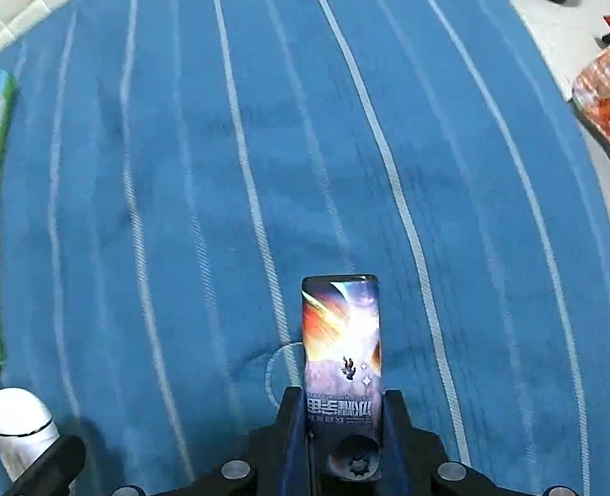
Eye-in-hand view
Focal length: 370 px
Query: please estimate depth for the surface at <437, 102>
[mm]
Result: 182 mm
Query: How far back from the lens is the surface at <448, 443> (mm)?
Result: 151 mm
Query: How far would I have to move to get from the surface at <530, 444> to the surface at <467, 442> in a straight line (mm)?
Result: 38 mm
